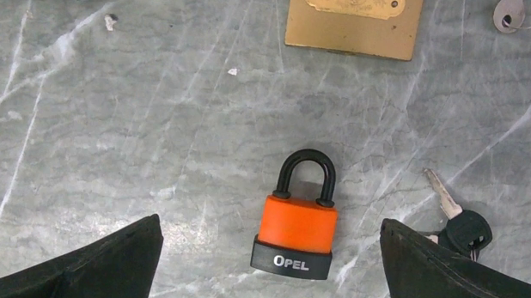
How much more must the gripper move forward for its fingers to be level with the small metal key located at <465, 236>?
1.2 in more.
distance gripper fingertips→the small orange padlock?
The gap is 2.5 in.
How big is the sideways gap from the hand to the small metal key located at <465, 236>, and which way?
About 4.3 in to the right.
